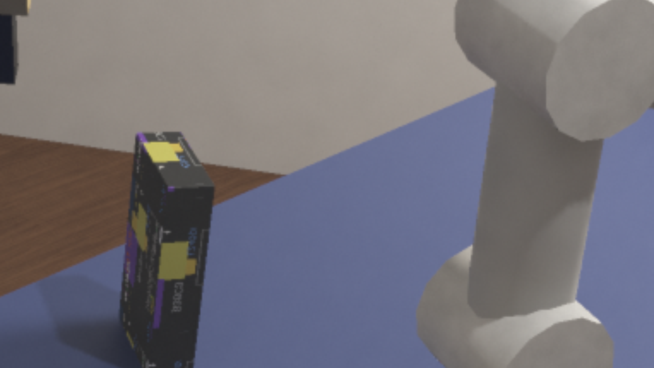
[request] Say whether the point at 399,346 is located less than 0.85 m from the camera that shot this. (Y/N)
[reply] N
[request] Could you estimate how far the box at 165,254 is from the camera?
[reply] I'd say 1.26 m.
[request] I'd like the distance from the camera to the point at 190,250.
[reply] Maybe 1.27 m.
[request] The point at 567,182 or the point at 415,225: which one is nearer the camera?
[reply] The point at 567,182.
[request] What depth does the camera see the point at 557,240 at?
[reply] 1.07 m, roughly.
